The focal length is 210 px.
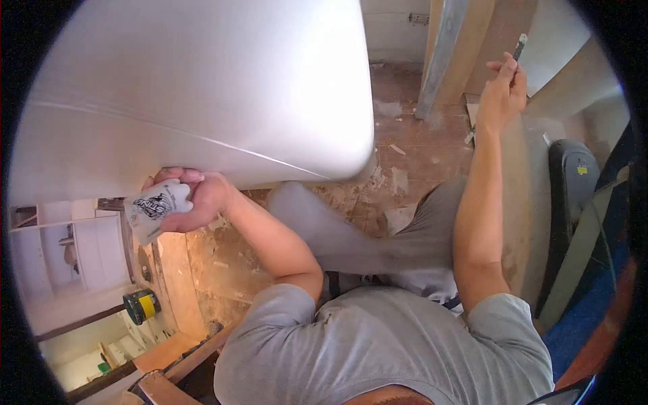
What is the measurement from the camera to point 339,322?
0.274 meters

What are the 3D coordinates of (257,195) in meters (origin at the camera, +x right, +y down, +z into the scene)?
(-0.341, -0.068, 1.003)

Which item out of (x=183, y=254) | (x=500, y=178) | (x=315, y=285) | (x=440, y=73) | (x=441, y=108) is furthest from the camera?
(x=183, y=254)

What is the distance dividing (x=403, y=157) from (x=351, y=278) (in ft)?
1.834

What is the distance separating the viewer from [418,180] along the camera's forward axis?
0.785 metres

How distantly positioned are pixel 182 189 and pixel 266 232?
179 mm

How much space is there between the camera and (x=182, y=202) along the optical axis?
0.672ft

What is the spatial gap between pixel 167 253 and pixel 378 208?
151.0 centimetres

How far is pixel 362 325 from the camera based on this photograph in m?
0.266

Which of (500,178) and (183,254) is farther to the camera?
(183,254)

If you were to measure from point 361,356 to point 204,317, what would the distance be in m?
1.424

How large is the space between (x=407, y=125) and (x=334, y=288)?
72.3cm

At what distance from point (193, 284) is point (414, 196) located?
4.724ft

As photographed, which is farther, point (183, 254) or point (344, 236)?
point (183, 254)

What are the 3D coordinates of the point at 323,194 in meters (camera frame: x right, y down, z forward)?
(-0.007, -0.067, 0.917)

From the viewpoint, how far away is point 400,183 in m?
0.810

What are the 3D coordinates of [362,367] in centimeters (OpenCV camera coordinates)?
(4.4, 18.6, 19.0)

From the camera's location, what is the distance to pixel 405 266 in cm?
42.6

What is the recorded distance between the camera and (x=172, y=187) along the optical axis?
0.634 feet

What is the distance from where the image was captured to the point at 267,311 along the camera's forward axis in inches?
11.15

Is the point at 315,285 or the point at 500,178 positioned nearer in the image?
the point at 500,178

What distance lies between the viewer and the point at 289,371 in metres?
0.182

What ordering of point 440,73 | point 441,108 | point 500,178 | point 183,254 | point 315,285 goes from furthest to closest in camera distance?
point 183,254 > point 441,108 > point 440,73 > point 315,285 > point 500,178
